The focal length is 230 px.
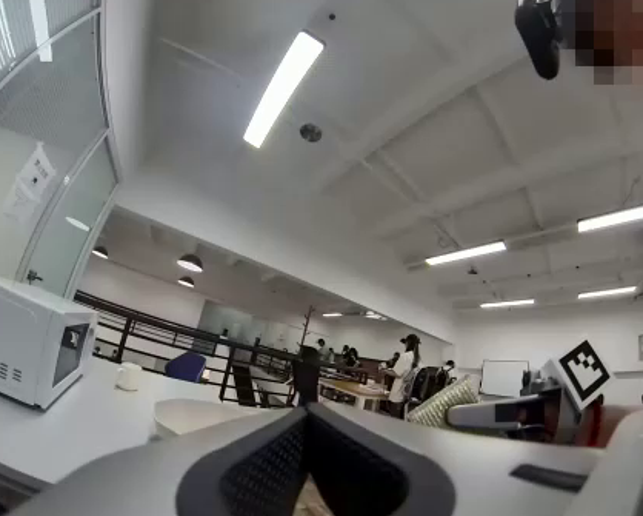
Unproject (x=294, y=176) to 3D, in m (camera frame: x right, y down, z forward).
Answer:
(-0.419, -1.324, 3.680)

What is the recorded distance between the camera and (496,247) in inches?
109.68

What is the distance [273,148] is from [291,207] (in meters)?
0.94

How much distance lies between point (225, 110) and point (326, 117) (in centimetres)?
123.4

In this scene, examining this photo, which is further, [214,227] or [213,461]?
[214,227]

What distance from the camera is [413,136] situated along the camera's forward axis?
272.6 cm

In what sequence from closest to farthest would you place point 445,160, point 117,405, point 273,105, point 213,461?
point 213,461, point 117,405, point 273,105, point 445,160

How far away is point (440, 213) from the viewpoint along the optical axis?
3630 mm

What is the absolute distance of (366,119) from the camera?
261.6cm

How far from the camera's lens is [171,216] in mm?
2651

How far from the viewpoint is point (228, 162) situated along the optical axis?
3220 mm

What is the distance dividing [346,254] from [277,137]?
7.394 ft

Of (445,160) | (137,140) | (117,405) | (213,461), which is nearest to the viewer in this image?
(213,461)

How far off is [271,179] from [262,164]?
0.909 ft

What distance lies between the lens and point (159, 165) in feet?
8.72

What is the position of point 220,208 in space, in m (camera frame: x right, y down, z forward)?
(-1.390, -0.717, 3.060)

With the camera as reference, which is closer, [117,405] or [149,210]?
[117,405]

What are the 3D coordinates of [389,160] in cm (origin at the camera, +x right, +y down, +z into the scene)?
(94.0, -133.9, 309.3)

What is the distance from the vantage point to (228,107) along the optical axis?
8.104ft

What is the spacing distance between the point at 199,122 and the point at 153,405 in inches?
129.75

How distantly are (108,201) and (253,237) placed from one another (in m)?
1.92

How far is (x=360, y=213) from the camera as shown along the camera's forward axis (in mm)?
4208
